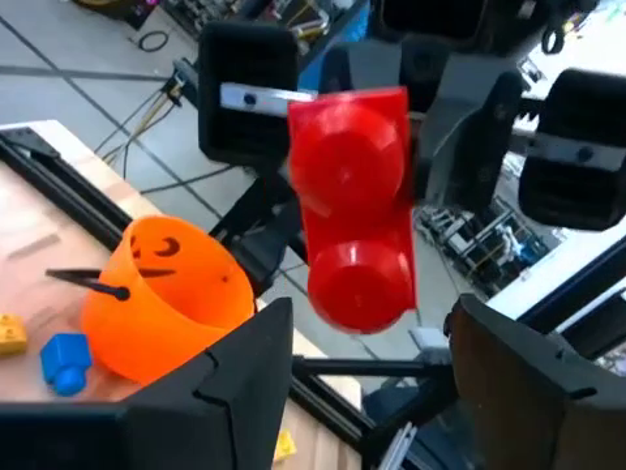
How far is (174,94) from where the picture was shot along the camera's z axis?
117.6 cm

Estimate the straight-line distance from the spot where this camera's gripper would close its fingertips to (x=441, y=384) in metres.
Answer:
0.61

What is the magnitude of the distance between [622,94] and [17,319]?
1.692 feet

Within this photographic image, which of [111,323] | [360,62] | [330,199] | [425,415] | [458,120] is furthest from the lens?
[425,415]

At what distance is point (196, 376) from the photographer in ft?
0.22

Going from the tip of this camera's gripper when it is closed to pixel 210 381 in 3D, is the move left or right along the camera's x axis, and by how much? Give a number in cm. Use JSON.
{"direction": "left", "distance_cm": 3.1}

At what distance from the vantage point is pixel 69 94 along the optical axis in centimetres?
282.7

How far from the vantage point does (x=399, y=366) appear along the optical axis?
25.41 inches

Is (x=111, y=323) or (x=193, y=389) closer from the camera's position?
(x=193, y=389)

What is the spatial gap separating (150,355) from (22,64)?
2.99 metres

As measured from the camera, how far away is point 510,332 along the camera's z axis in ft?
0.26

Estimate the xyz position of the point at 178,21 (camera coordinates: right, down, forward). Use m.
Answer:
(-1.623, -2.575, 5.169)

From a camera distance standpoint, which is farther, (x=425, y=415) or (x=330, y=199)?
(x=425, y=415)

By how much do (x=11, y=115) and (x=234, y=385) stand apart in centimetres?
275.6

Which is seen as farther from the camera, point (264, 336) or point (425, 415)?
point (425, 415)

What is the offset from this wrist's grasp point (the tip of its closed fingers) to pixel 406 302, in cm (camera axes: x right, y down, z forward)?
(0.8, -0.3, -0.3)

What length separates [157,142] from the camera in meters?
3.13

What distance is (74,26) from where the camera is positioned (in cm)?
368.5

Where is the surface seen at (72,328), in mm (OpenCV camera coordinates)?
(-274, 107, 491)

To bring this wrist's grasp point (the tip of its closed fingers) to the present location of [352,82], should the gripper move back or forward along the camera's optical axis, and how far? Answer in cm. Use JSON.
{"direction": "forward", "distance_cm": 4.2}

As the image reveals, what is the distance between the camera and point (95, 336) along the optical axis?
0.47m

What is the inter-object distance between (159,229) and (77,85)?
9.852ft

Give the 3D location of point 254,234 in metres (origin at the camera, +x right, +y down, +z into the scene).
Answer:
(-0.084, -0.001, 0.625)

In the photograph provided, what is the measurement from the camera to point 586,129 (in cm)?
16.3

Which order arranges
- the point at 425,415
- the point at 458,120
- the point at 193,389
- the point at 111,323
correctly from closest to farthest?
1. the point at 193,389
2. the point at 458,120
3. the point at 111,323
4. the point at 425,415

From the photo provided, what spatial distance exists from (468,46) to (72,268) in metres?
0.55

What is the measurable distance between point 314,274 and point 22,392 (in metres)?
0.42
